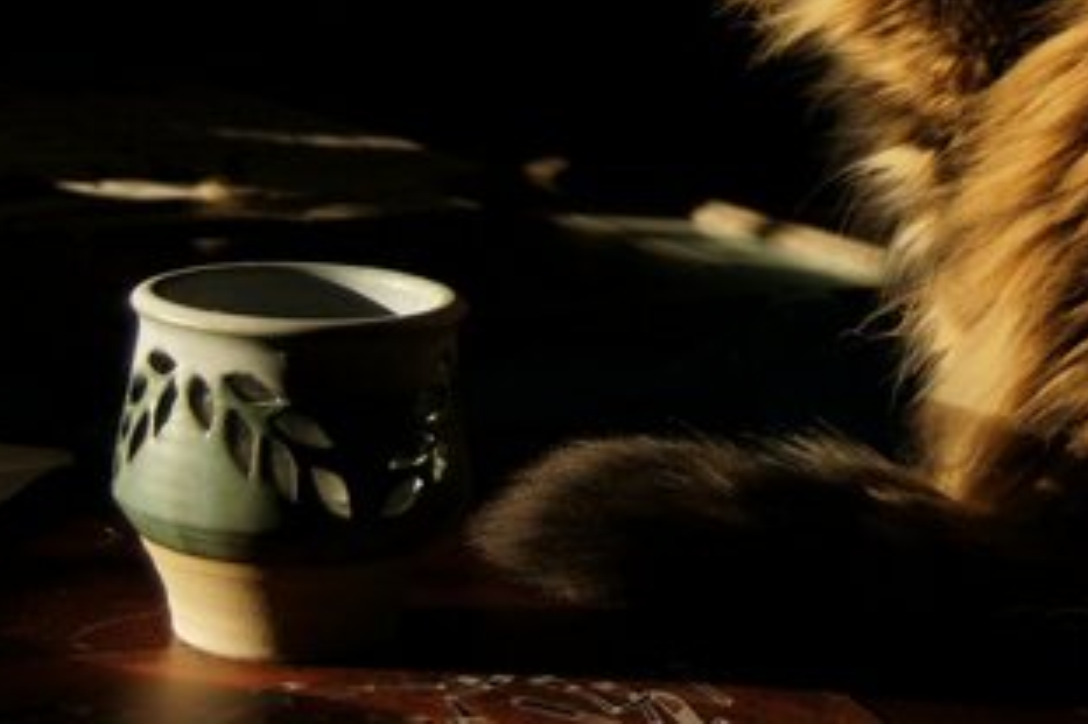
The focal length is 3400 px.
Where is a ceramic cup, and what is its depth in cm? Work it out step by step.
Location: (288, 449)
Edges: (264, 659), (313, 264)
Span in pixels = √((313 - 264)² + (659 - 264)²) = 398 px
Real span ≈ 9.7 cm
Distance = focal length × real span / span in pixels = 3400 × 9.7 / 398 = 82.9 cm
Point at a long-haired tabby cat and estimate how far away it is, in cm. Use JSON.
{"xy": [1044, 120], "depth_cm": 116.3}
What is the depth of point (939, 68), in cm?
125.6
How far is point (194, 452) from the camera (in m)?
0.82
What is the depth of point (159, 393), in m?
0.83
